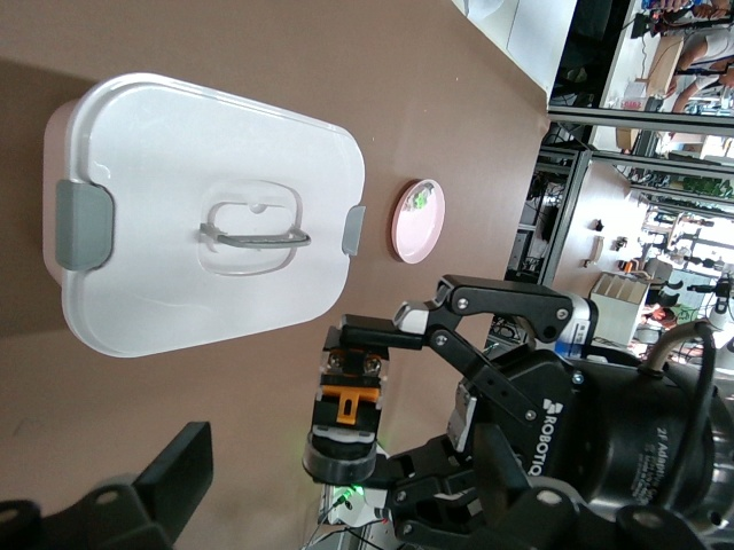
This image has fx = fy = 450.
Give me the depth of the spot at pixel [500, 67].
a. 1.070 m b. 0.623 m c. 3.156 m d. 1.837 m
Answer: a.
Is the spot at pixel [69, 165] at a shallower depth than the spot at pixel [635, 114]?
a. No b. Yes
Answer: b.
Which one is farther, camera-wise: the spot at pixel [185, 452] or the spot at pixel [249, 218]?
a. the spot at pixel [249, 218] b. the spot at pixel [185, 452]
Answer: a.
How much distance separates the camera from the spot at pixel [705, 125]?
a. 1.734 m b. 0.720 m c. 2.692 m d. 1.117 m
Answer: d.
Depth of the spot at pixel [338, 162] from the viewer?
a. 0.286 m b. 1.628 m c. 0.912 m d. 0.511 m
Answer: d.
